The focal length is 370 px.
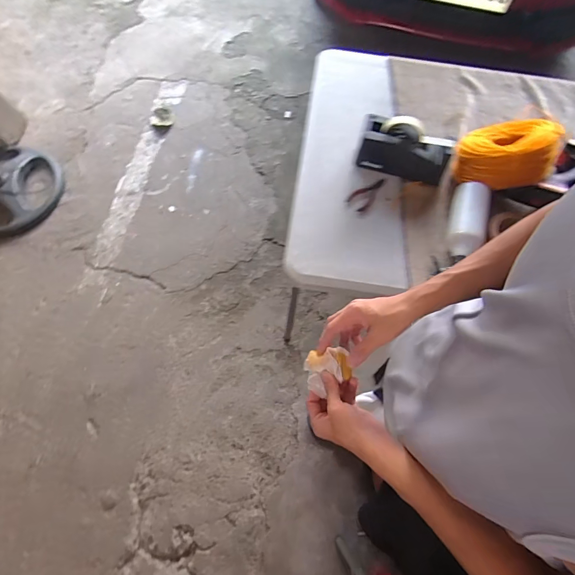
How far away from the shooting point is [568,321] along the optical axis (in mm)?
214

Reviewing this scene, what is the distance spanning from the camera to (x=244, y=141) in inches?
73.86

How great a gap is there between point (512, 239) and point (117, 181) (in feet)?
5.901

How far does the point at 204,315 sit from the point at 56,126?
133.1 centimetres

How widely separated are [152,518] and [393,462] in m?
1.126

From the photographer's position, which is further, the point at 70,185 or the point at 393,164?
the point at 70,185

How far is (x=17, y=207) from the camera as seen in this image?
5.371 feet

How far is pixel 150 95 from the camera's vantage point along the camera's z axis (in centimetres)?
202.0

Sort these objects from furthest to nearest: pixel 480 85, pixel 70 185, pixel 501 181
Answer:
1. pixel 70 185
2. pixel 480 85
3. pixel 501 181

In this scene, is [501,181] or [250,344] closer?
[501,181]

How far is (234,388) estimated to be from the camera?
1390 millimetres

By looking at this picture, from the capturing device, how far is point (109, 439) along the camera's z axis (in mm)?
1312

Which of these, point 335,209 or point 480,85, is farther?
point 480,85

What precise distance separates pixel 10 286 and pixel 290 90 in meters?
1.715

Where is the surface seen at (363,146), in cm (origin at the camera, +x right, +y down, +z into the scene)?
(16.6, -30.9, 80.6)

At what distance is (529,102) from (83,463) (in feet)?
5.750

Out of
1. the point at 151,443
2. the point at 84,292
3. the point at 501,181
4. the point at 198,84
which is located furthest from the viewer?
the point at 198,84

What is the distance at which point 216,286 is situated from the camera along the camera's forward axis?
5.128 ft

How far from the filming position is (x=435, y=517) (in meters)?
0.397

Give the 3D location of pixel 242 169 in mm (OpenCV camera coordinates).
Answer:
(-223, -581, 1810)

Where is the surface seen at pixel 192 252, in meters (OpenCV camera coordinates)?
(-0.415, -0.154, 1.614)

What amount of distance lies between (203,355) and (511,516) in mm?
1293

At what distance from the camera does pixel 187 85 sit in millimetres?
2033
